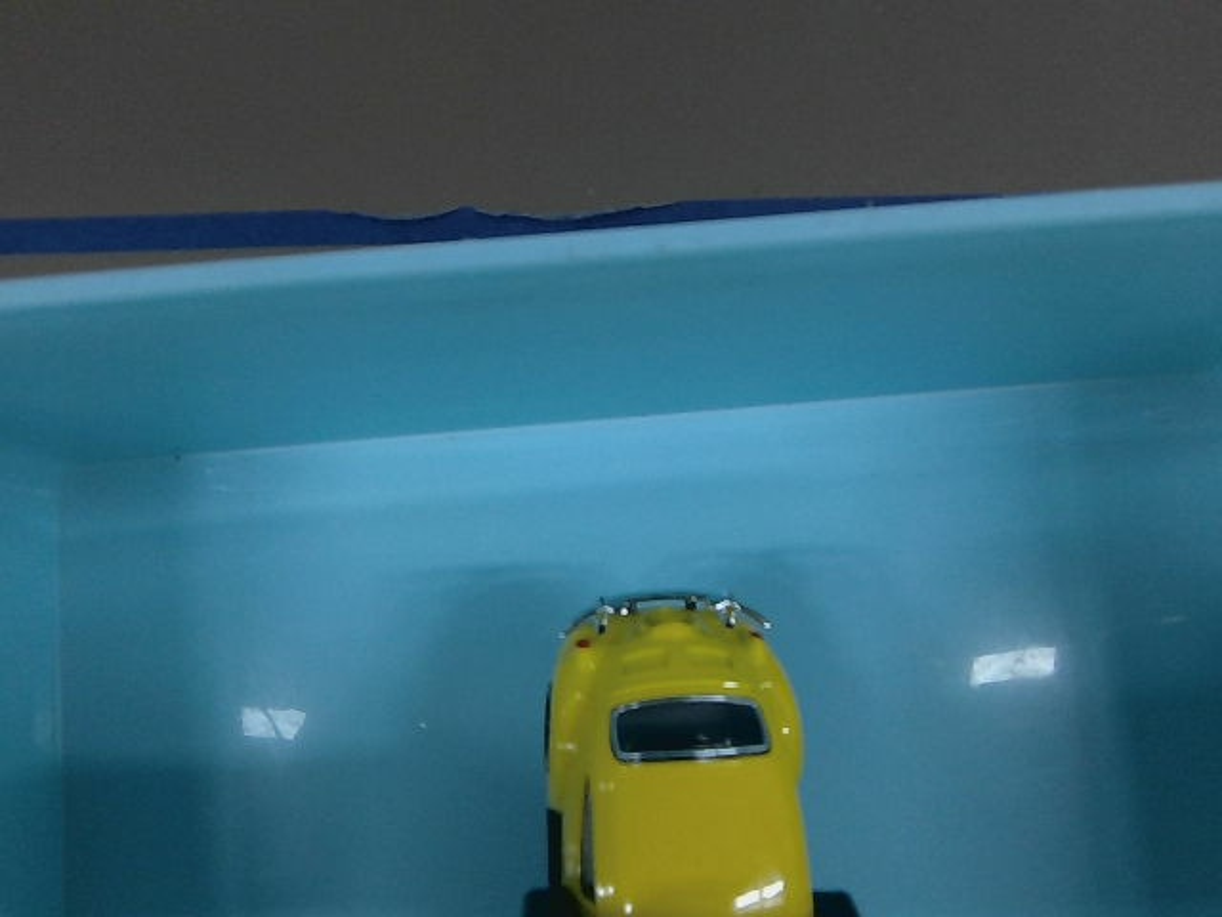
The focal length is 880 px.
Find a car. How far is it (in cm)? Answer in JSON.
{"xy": [673, 721], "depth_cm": 13.6}
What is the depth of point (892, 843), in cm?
21.1
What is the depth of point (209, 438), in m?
0.21
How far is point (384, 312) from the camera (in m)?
0.13
